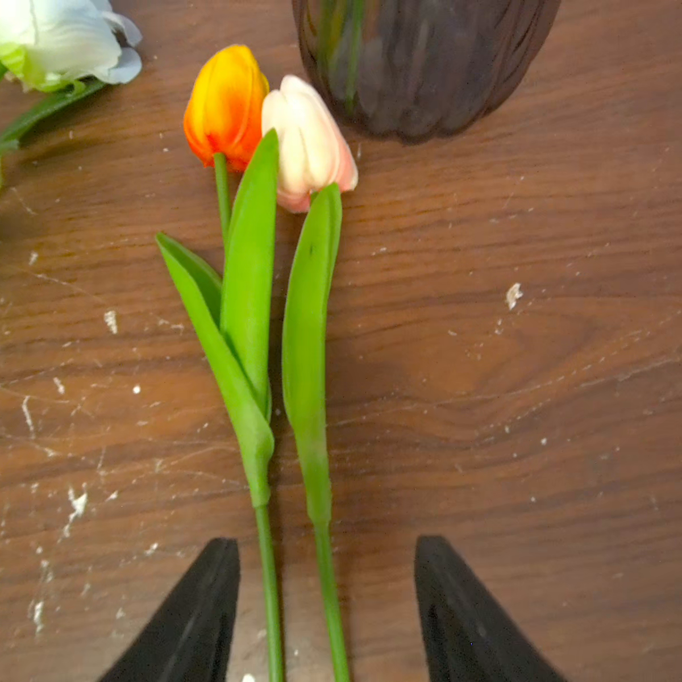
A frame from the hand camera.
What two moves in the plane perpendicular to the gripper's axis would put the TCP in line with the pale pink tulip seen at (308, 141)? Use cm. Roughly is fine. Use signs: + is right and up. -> (-1, 9)
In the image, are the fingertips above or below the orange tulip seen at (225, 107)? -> Below.
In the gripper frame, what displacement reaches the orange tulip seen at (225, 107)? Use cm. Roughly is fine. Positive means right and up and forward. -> (-4, 10, 12)
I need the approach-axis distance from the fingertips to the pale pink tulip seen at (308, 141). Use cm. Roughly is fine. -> 10
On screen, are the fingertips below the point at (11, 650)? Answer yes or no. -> No.
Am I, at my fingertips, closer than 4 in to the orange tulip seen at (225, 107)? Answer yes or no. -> No.
